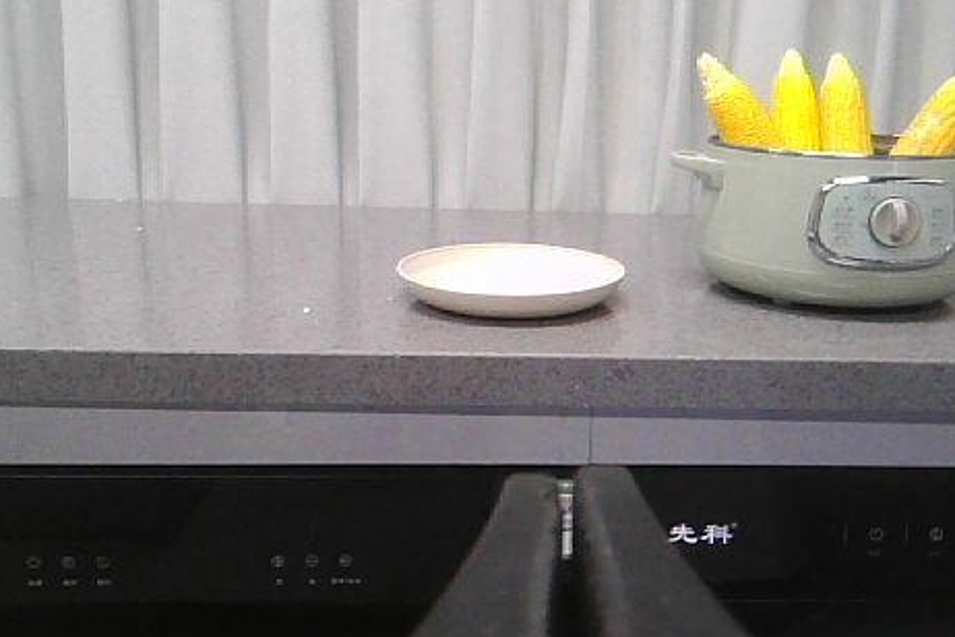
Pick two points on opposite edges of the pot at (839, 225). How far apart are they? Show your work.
Physical span ≈ 12.2 cm
Opposite edges: (839, 154), (839, 305)
Apparent span = 305 − 154 = 151 px
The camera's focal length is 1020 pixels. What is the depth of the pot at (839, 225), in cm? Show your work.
Depth = focal length × physical span ÷ apparent span = 1020 × 12.2 ÷ 151 = 82.4 cm
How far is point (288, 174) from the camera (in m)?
1.318
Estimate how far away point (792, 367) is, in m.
0.737
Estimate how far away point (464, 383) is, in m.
0.729
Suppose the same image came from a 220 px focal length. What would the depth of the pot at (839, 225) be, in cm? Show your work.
Depth = focal length × physical span ÷ apparent span = 220 × 12.2 ÷ 151 = 17.8 cm
